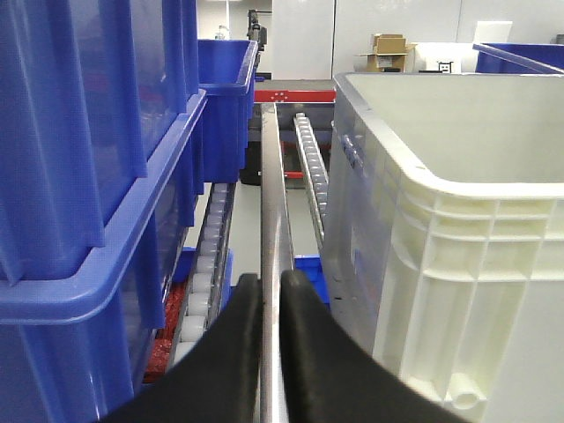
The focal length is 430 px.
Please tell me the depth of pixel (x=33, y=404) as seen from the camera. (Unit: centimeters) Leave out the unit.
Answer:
24.2
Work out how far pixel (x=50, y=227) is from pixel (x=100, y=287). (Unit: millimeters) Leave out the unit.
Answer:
39
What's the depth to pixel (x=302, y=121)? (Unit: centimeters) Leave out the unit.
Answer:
109.3
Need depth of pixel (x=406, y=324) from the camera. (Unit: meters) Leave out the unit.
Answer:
0.247
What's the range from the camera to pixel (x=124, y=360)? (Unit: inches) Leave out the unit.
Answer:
11.3
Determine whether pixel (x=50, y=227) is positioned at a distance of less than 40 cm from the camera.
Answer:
yep
